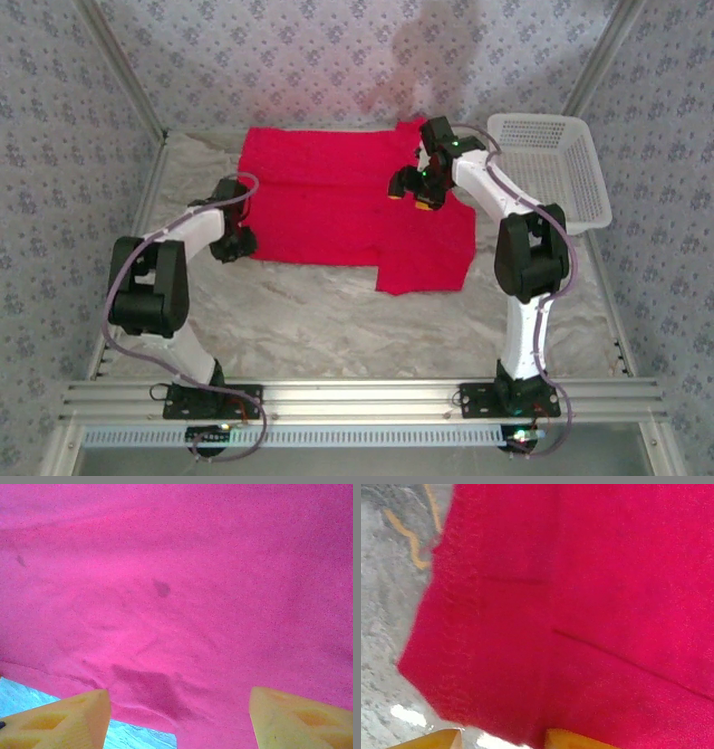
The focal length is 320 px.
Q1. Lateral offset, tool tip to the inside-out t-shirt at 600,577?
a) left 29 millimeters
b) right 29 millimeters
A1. b) right 29 millimeters

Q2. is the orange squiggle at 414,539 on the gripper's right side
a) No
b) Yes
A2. a) No

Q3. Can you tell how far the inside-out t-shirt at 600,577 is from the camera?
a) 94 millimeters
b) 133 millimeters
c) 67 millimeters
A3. a) 94 millimeters

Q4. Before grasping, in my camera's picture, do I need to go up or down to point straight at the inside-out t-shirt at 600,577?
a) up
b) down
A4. a) up

